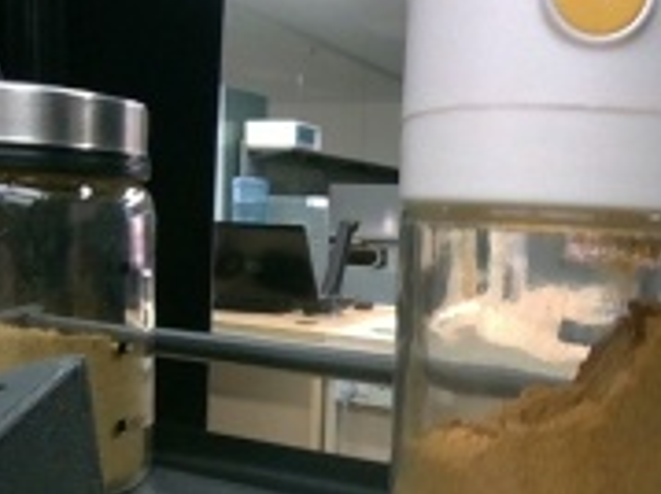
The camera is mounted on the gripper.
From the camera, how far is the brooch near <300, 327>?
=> I don't see a brooch.
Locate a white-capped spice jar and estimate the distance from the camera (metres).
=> <563, 296>, 0.12 m
